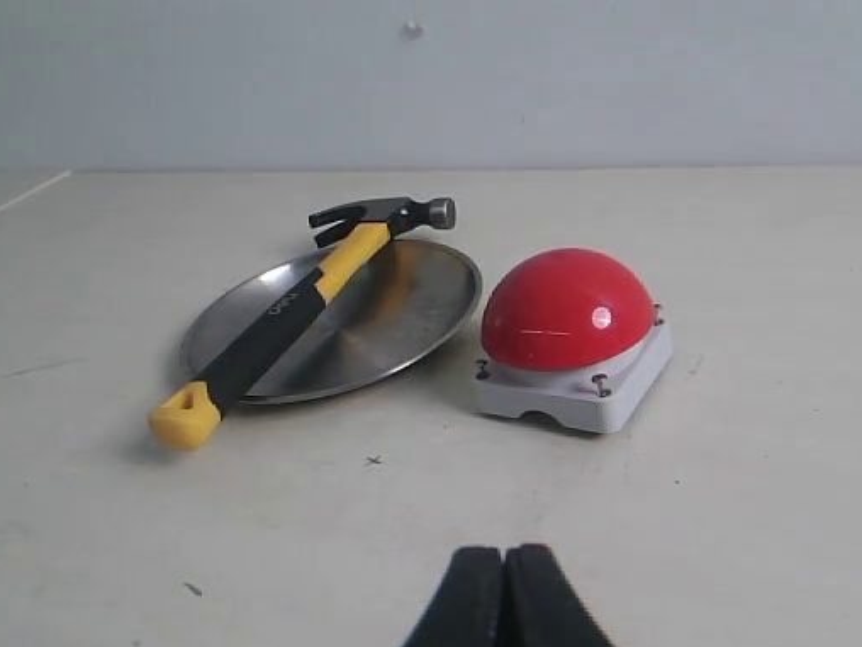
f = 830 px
Operator: What would you say the width of the black grip at (277, 330) is?
Robot: ~1.0 inches.
Operator: I'd like to know the width of the red button at (567, 309).
Robot: ~3.5 inches.
Operator: camera to the silver plate at (408, 301) distance pls
Robot: ~23.0 inches.
Operator: Depth of the hammer at (185, 420) from the viewer?
Robot: ~17.7 inches.
Operator: distance camera the black grip at (277, 330)
Robot: ~19.9 inches.
Operator: Measure the straight-line distance from the black grip at (277, 330) to the hammer at (185, 420).
Robot: ~3.3 inches.
